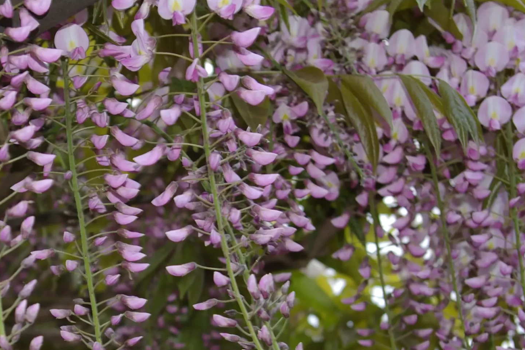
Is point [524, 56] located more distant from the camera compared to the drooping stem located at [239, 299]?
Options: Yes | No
Yes
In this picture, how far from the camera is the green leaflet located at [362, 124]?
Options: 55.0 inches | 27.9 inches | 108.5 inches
27.9 inches
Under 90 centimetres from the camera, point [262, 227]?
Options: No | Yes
Yes
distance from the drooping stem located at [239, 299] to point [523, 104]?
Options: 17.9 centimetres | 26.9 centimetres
26.9 centimetres
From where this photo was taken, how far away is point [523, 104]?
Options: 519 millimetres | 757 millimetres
757 millimetres
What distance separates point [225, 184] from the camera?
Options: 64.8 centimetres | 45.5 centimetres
64.8 centimetres
